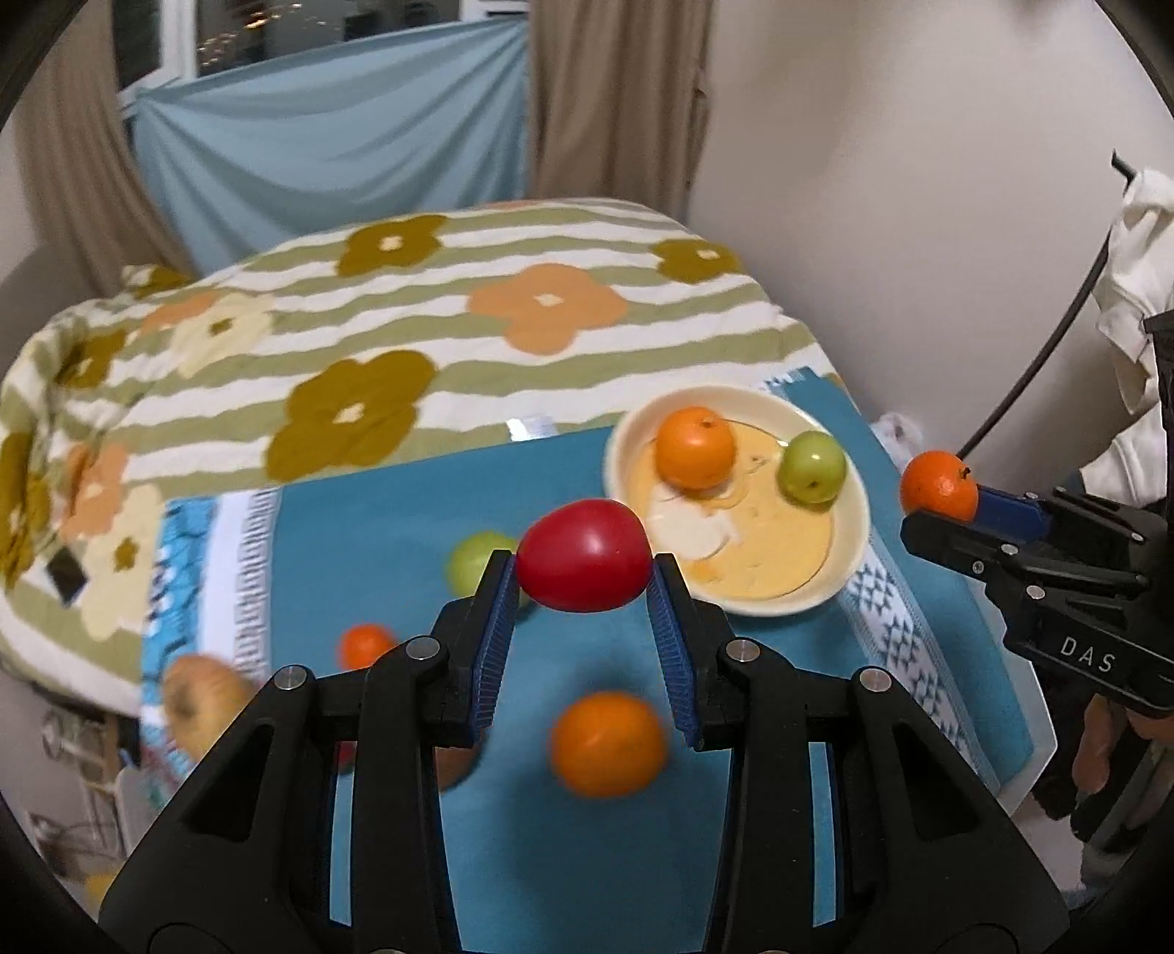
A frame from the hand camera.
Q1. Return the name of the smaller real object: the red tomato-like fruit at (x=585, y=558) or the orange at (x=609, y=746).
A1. the red tomato-like fruit

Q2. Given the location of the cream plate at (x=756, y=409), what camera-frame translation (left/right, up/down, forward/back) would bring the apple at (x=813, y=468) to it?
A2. left by 1.8 cm, up by 4.8 cm, forward by 6.9 cm

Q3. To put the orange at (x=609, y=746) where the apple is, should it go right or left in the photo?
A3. right

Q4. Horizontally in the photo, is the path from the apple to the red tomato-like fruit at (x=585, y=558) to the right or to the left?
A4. left

